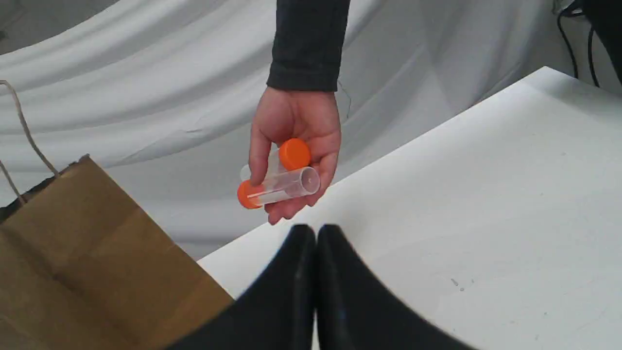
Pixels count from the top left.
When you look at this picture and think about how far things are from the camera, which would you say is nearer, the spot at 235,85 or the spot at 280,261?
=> the spot at 280,261
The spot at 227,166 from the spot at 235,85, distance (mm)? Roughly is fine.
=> about 210mm
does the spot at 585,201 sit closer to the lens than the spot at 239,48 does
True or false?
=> true
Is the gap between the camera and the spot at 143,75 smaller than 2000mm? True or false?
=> true
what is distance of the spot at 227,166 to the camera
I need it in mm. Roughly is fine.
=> about 1092mm
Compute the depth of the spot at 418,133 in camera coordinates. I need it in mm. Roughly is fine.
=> about 1121mm
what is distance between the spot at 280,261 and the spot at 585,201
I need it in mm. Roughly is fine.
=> about 376mm
